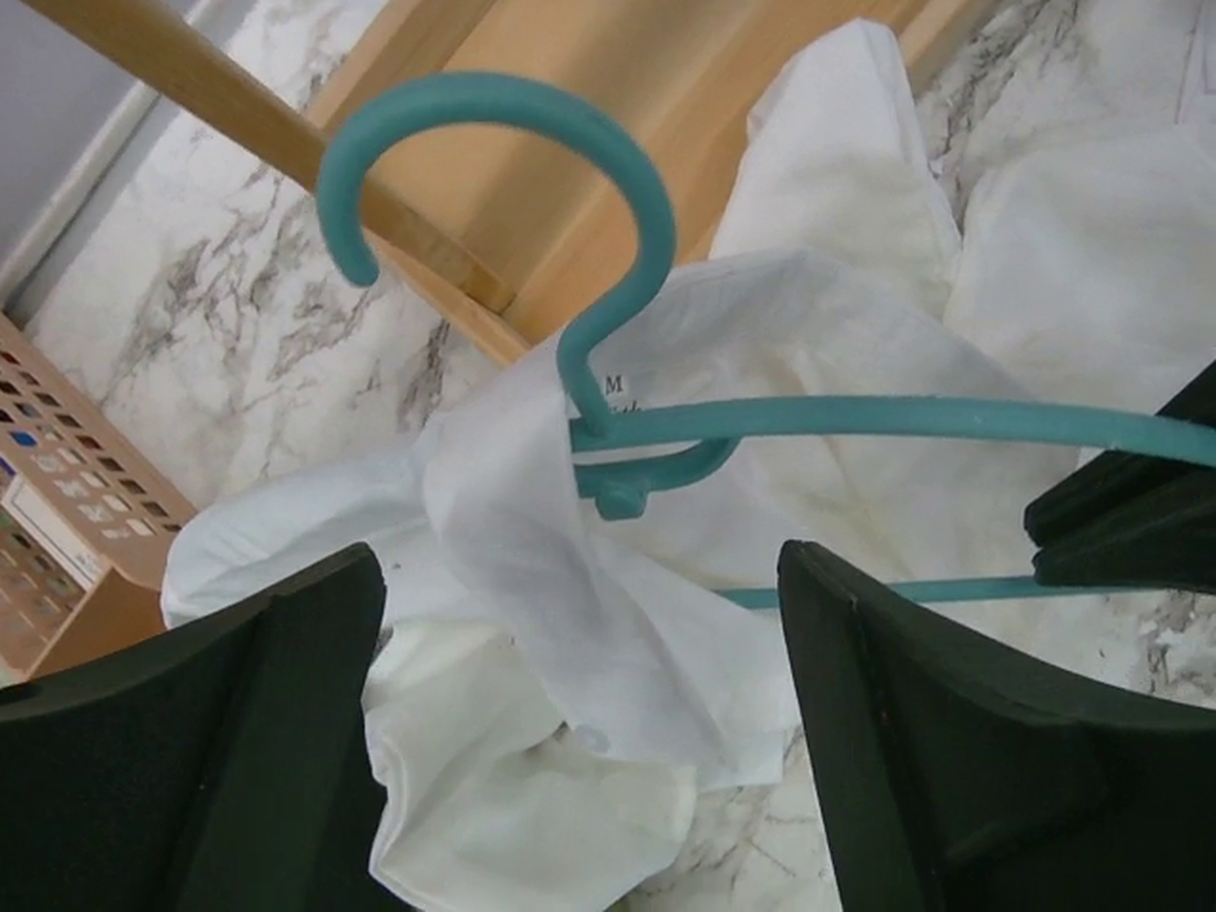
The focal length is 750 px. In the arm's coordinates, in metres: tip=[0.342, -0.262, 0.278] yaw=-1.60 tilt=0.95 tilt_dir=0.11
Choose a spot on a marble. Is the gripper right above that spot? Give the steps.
Marble: pixel (200, 314)
Going straight down, the gripper lands at: (594, 554)
Offset right in the picture ≈ -0.304 m
Offset up in the picture ≈ 0.135 m
Picture right, in the arm's axes = (cos(yaw), sin(yaw)) = (cos(-1.60), sin(-1.60)) = (-0.029, -1.000)
Picture up, in the arm's axes = (-sin(yaw), cos(yaw)) = (1.000, -0.029)
Move = offset right × picture right + offset up × picture up = -0.304 × (-0.029, -1.000) + 0.135 × (1.000, -0.029) = (0.144, 0.300) m
Goal = tip + move = (0.342, -0.262) + (0.144, 0.300) = (0.486, 0.038) m
Length of the move = √(0.144² + 0.300²) = 0.333 m
Lined up (within 0.02 m)? 0.333 ≥ 0.02, so no
